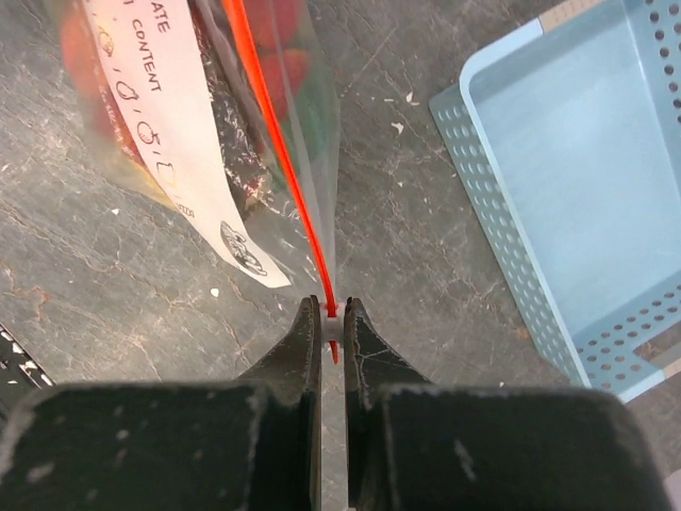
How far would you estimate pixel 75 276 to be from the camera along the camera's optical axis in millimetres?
322

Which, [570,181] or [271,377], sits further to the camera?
[570,181]

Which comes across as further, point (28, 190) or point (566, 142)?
point (566, 142)

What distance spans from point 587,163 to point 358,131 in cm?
21.4

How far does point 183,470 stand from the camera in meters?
0.030

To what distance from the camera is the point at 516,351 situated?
0.405 m

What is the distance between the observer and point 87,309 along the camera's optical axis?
32.9cm

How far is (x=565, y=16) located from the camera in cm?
25.9

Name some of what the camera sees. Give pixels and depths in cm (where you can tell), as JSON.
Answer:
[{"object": "small white slider", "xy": [332, 325], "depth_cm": 11.9}, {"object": "white label", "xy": [197, 139]}]

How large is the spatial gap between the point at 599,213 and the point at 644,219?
0.166 ft

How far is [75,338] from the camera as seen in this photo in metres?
0.331

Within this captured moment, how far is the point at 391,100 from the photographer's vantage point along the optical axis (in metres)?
0.335

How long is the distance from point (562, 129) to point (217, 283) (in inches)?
12.83

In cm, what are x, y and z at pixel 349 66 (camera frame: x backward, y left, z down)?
(-32.4, -0.7, -14.9)

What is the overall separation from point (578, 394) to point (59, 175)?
0.362m

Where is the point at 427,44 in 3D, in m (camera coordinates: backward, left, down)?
(-0.331, -0.070, -0.170)

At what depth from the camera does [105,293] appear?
1.078 feet

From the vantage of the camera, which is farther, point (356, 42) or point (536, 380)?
point (536, 380)
